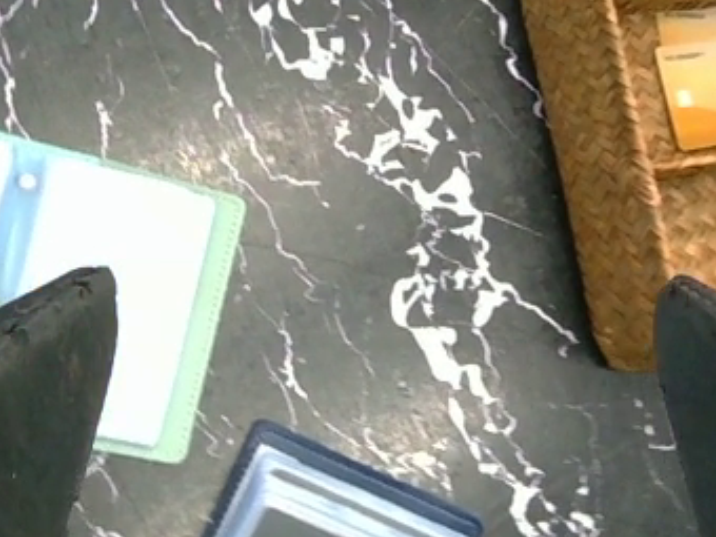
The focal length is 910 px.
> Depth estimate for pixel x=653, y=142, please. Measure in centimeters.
43.7 cm
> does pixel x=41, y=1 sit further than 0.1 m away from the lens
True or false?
True
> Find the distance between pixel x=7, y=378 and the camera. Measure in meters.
0.112 m
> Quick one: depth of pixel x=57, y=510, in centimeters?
13.0 cm
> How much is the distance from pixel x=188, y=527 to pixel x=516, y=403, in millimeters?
147 mm
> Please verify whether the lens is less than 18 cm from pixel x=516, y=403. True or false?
False
